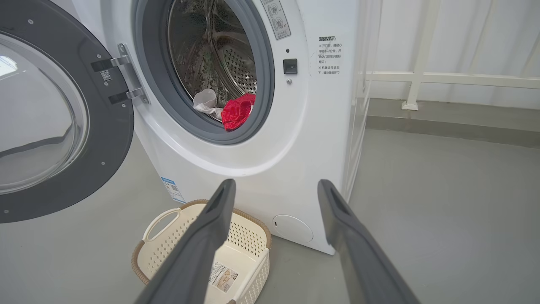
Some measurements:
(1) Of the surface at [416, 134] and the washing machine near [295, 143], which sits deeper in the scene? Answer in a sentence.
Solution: Of the surface at [416, 134] and the washing machine near [295, 143], the camera is farther from the surface at [416, 134].
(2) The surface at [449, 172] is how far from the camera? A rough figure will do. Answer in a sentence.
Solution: The surface at [449, 172] appears at a camera distance of 743 millimeters.
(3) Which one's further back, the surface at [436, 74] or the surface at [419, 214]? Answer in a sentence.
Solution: When the surface at [436, 74] and the surface at [419, 214] are compared by camera distance, the farther is the surface at [436, 74].
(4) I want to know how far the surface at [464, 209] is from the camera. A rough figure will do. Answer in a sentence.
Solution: The range from the camera to the surface at [464, 209] is 609 millimeters.
